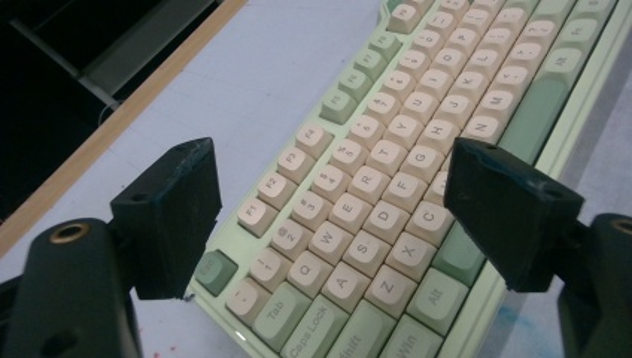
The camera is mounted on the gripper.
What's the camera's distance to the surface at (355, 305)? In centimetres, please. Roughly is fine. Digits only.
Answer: 15
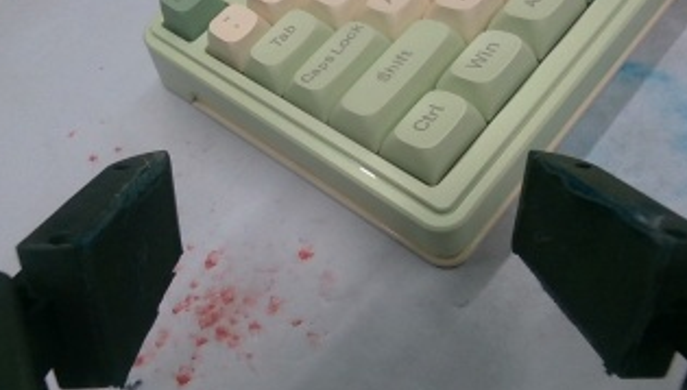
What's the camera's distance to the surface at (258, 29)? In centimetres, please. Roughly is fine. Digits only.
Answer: 15
